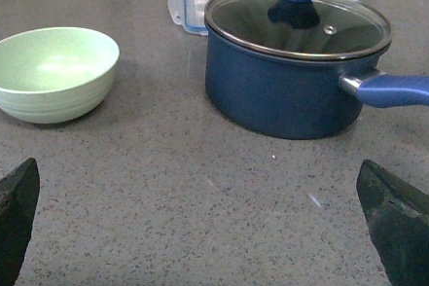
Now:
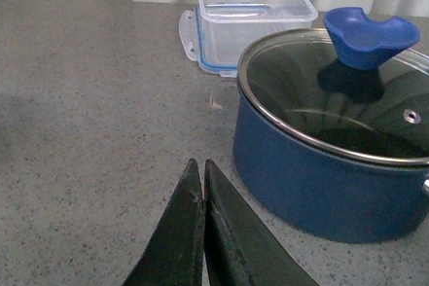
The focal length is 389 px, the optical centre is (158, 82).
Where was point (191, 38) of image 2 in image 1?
[177, 8]
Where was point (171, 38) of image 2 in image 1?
[161, 11]
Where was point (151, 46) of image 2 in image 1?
[143, 17]
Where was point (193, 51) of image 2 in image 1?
[178, 17]
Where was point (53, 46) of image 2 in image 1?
[59, 17]
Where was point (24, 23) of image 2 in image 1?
[34, 1]
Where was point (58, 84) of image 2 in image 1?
hidden
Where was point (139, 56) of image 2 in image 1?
[133, 24]
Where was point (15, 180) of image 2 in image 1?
hidden
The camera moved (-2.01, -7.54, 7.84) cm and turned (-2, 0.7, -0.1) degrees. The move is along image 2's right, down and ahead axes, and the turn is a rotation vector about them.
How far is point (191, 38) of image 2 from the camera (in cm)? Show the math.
In image 1: (177, 8)
Lens distortion: small
Corrected for the turn = (177, 8) rotated by (2, -0.7, 0.1) degrees = (173, -6)
Shift in y = -6 - 38 = -44 px
Pixels from centre = -6 - 82 = -88 px
Depth = (focal length × move down - pixels from centre × move ahead) / shift = (389 × (-7.54) - (-88) × 7.84) / (-44) = (-2933.06 - (-689.92)) / (-44) = -2243.14 / (-44) = 51.0 cm
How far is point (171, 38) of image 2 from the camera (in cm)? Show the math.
In image 1: (161, 11)
Lens distortion: small
Corrected for the turn = (161, 11) rotated by (2, -0.7, 0.1) degrees = (156, -3)
Shift in y = -3 - 38 = -41 px
Pixels from centre = -3 - 82 = -85 px
Depth = (focal length × move down - pixels from centre × move ahead) / shift = (389 × (-7.54) - (-85) × 7.84) / (-41) = (-2933.06 - (-666.4)) / (-41) = -2266.66 / (-41) = 55.3 cm
